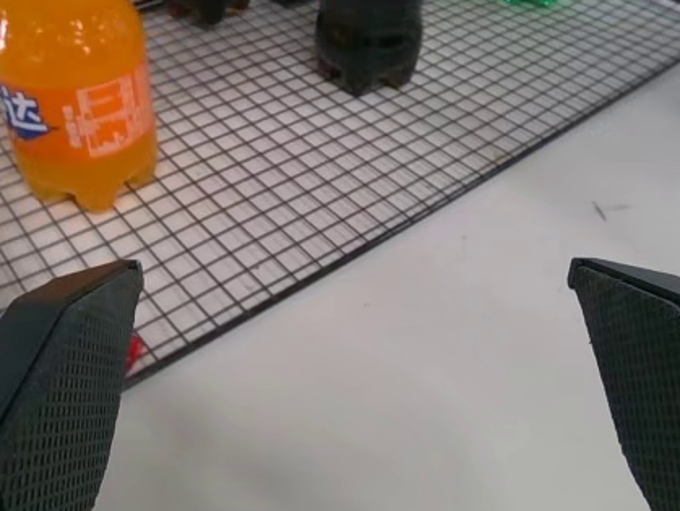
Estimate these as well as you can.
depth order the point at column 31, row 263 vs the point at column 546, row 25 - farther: The point at column 546, row 25
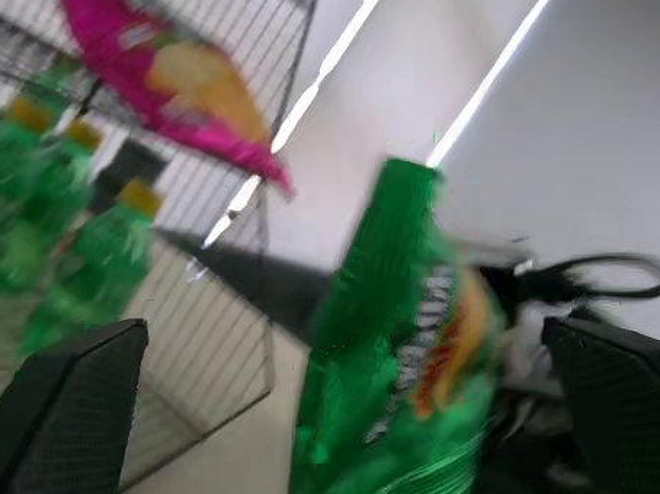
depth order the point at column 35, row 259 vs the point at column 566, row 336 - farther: The point at column 35, row 259
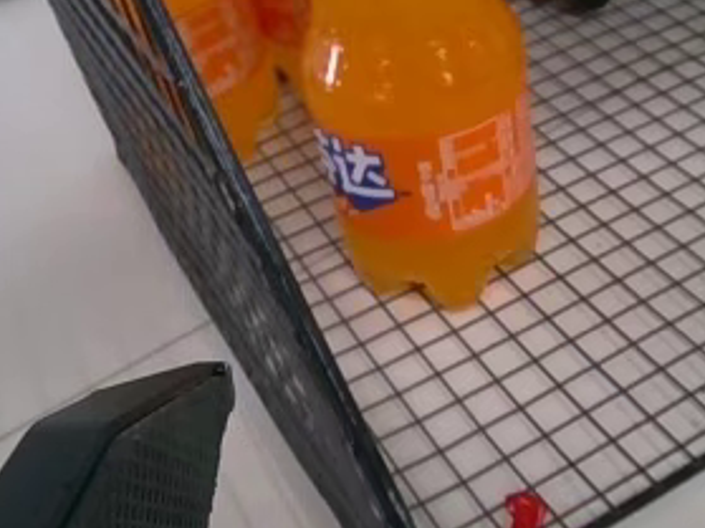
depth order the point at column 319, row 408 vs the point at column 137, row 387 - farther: The point at column 319, row 408
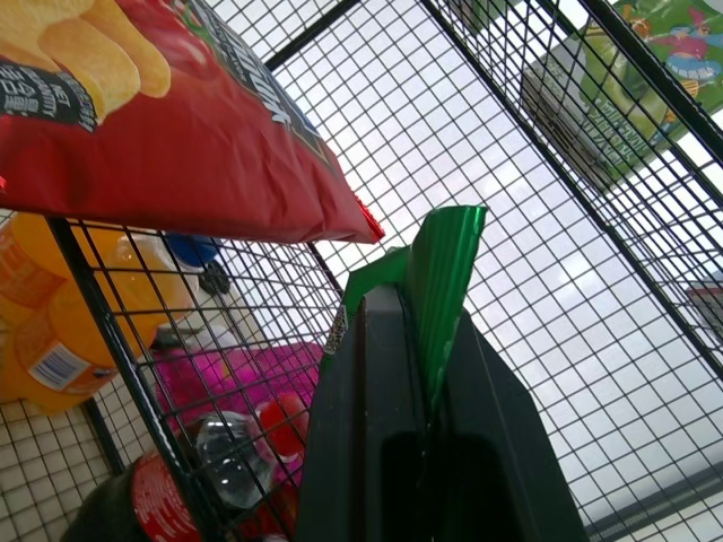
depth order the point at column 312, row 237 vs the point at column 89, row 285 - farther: The point at column 312, row 237
